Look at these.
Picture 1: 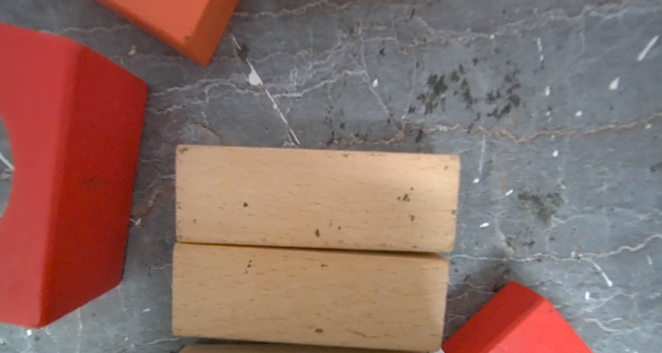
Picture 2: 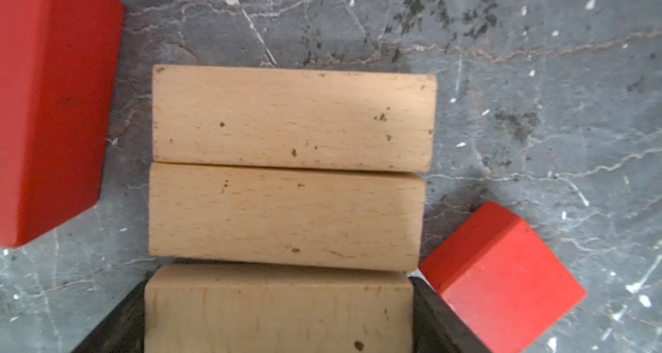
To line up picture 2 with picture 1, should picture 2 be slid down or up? down
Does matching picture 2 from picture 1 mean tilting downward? yes
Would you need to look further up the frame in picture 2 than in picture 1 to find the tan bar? yes
